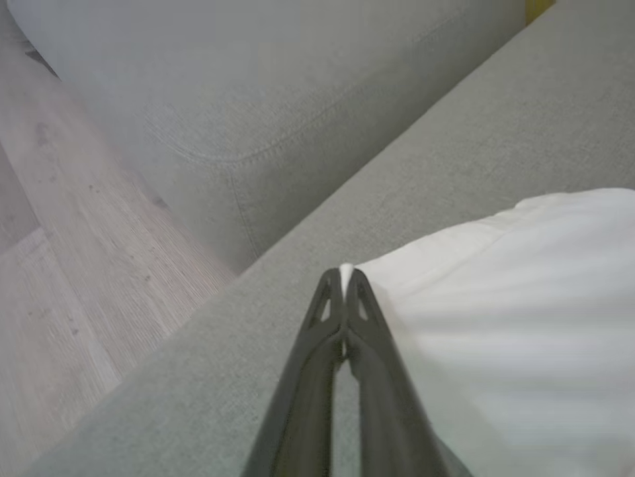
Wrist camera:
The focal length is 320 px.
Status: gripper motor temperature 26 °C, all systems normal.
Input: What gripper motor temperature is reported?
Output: The reported gripper motor temperature is 26 °C.
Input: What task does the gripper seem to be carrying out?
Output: It seems to be gripping a piece of white cloth by its edge, perhaps to fold or move it.
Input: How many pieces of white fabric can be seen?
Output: Just one
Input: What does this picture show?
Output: A dark two-fingered gripper pinches the edge of a white cloth lying on a grey fabric-like surface, with a grey upholstered piece and a pale wood-look floor beyond.
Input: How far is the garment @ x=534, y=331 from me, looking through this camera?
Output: The garment @ x=534, y=331 sits about 12.8 cm away.
